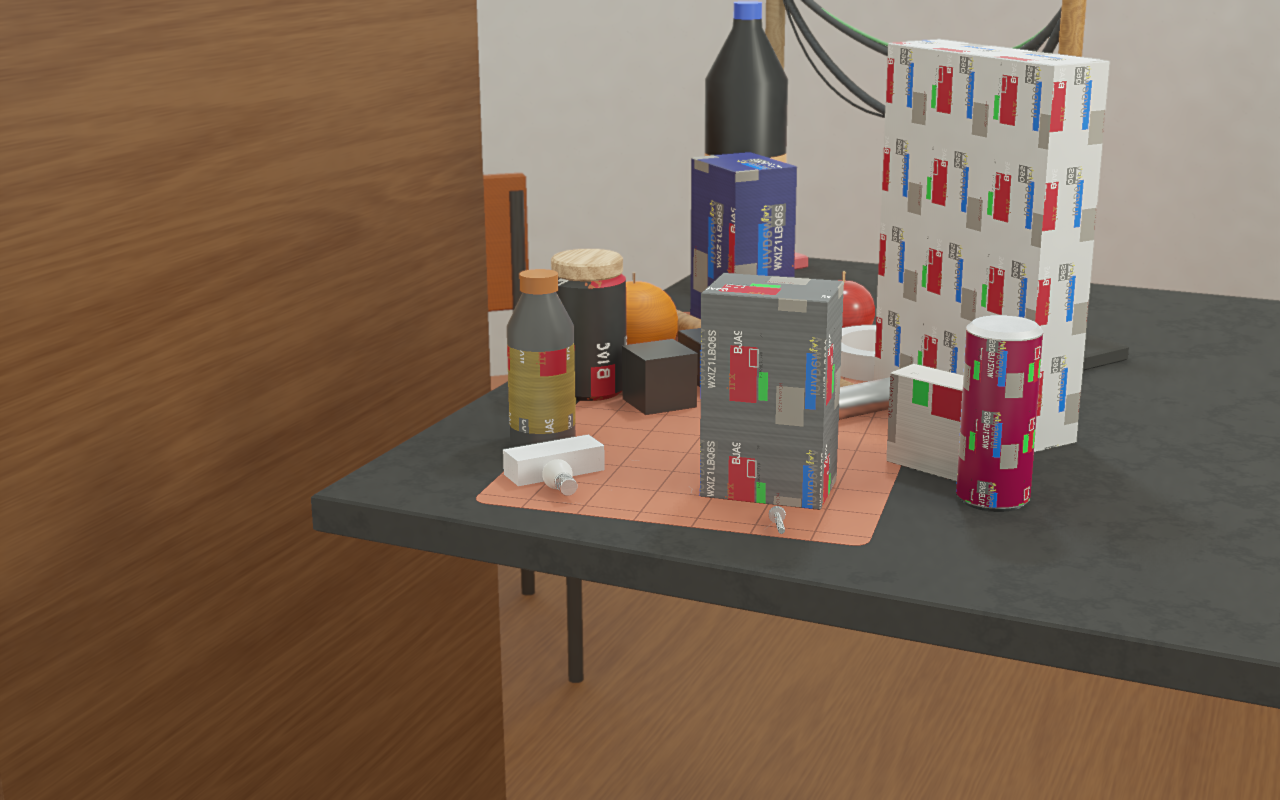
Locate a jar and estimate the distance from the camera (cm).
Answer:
(594, 318), 134.3 cm

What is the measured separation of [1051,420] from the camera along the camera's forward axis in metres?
1.24

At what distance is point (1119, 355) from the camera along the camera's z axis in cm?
147.2

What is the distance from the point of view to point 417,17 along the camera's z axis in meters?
1.86

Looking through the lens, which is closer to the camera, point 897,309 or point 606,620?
point 897,309

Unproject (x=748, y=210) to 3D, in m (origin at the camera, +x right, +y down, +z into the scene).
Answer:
(0.105, -0.183, 1.516)

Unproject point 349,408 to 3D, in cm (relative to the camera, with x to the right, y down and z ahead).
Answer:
(-33.9, 1.0, 183.3)

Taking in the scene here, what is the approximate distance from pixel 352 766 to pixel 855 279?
33.63 inches

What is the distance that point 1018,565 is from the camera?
1.04 m

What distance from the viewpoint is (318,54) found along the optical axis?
1.69 metres

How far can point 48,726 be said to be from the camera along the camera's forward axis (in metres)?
1.44

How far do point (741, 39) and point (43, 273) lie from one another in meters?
0.73

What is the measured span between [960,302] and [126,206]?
2.500ft

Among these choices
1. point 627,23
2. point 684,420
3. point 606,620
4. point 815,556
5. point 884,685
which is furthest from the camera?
point 627,23

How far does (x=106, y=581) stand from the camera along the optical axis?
1.49 metres

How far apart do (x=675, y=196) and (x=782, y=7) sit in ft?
7.62

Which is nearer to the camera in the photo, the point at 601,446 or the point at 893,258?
the point at 601,446

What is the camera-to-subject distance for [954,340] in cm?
129.2
